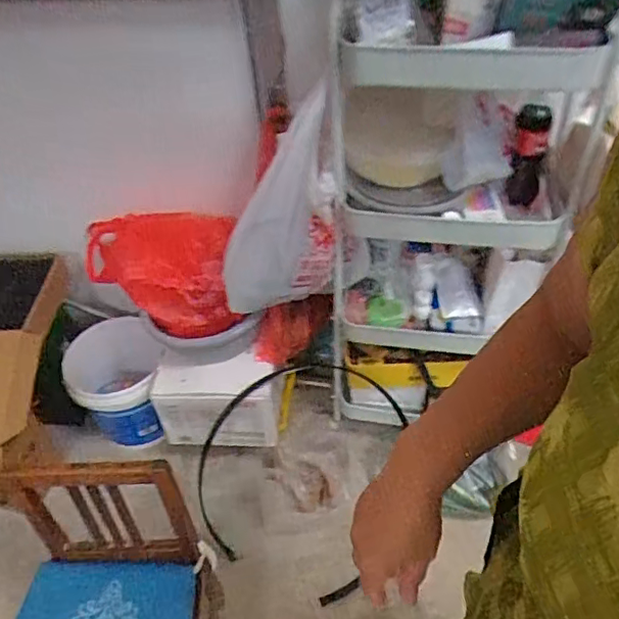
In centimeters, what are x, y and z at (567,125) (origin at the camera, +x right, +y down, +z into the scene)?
(45.5, -32.5, 102.2)

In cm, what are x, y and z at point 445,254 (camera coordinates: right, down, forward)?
(29.2, -11.7, 124.1)

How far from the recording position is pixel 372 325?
1.21m

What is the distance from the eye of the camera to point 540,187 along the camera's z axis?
1.09m

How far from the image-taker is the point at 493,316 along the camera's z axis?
1145 millimetres

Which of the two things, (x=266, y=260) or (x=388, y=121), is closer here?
(x=388, y=121)

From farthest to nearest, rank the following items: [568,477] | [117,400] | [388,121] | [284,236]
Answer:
[117,400]
[284,236]
[388,121]
[568,477]

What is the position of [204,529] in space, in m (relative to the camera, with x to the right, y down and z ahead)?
(-0.232, 0.488, 1.282)

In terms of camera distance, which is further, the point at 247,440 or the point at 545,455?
the point at 247,440

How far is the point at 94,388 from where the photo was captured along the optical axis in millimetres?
1539

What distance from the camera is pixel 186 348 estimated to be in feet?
4.03

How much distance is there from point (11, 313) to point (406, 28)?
1.32 metres

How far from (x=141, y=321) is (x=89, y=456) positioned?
1.167 feet

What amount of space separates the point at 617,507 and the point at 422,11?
756 millimetres

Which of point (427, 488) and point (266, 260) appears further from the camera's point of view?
point (266, 260)

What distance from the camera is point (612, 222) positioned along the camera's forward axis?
0.28 m

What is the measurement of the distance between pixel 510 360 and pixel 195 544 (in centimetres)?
76.9

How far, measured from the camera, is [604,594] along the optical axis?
0.812 ft

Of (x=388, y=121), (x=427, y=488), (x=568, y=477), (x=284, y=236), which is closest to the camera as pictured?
(x=568, y=477)

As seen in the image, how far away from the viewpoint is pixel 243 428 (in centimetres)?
133.3

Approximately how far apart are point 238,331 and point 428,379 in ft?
1.46

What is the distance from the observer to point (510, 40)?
2.509ft

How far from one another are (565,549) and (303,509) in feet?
3.71
